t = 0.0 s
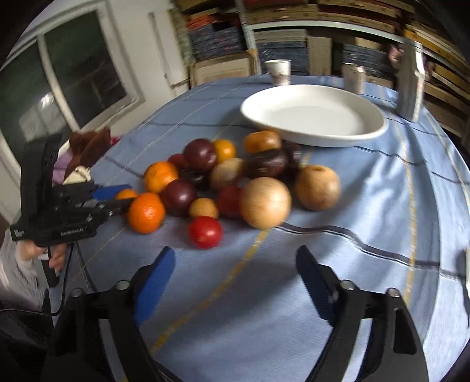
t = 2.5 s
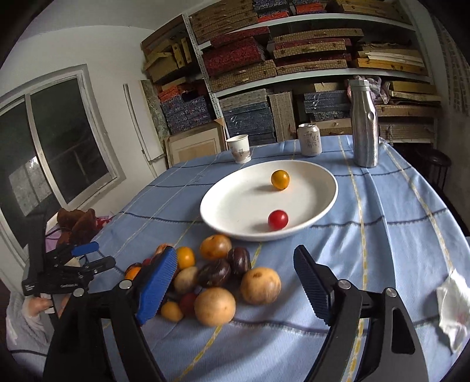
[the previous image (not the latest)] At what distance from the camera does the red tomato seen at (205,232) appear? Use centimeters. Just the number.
14.5

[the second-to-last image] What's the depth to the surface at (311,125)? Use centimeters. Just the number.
25.7

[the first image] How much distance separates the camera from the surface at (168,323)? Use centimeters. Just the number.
10.6

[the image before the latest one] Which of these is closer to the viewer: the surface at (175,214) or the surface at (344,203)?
surface at (344,203)

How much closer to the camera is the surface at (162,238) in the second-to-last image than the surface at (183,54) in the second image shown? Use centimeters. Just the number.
104.0

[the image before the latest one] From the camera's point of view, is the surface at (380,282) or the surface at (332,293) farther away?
surface at (380,282)

